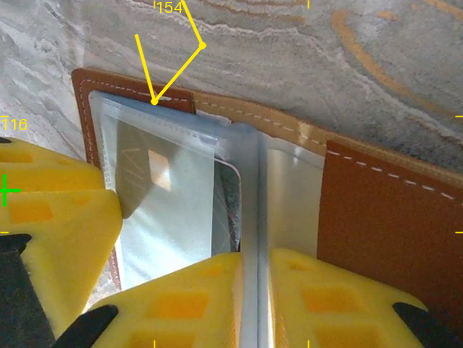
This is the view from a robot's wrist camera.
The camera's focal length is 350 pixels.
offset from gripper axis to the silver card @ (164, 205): 26 millimetres left / 11 millimetres up.
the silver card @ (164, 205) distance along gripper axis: 12 millimetres.
